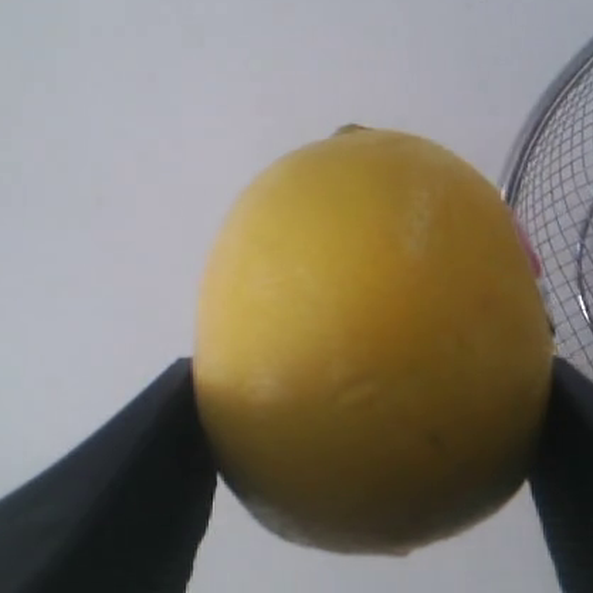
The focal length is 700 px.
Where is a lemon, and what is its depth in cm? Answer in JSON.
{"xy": [373, 358], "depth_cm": 9.1}
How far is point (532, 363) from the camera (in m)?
0.10
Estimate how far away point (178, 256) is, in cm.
28.0
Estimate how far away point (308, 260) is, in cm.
9.6
